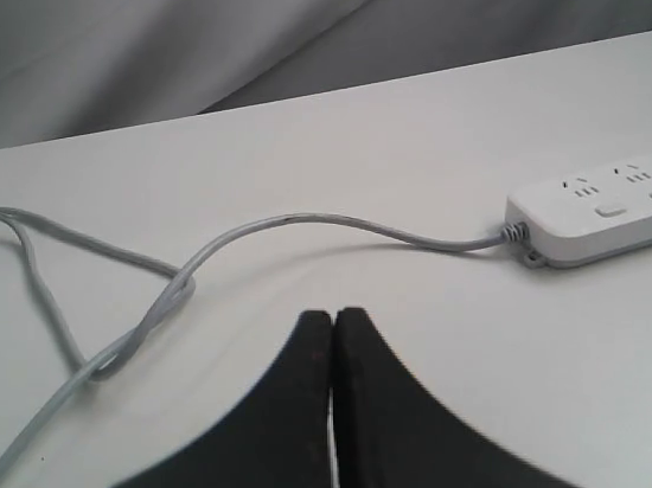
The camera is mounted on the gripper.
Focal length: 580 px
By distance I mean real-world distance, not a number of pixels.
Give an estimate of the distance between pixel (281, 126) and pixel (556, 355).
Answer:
37.7 cm
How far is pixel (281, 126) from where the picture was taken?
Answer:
60.5 cm
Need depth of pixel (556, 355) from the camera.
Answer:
32.6 cm
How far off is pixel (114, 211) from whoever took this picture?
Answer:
50.3 cm
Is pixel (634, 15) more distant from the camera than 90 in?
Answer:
no
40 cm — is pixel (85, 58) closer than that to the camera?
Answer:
no
